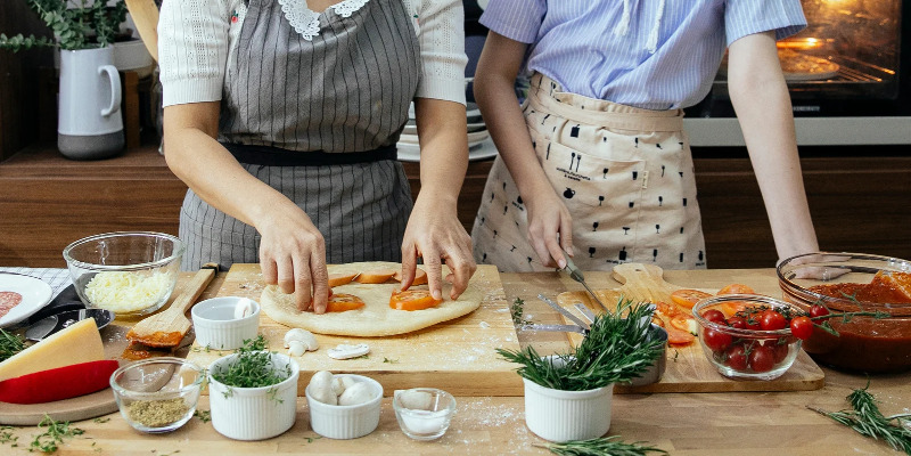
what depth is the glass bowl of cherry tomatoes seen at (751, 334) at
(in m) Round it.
1.8
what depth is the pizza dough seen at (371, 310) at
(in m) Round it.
2.0
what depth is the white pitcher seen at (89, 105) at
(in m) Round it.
2.9
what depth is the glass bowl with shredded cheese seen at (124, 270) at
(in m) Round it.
2.0
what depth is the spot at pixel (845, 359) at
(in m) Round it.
1.9
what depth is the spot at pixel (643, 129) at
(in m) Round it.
2.4
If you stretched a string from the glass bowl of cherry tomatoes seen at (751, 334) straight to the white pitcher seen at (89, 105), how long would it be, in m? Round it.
1.6
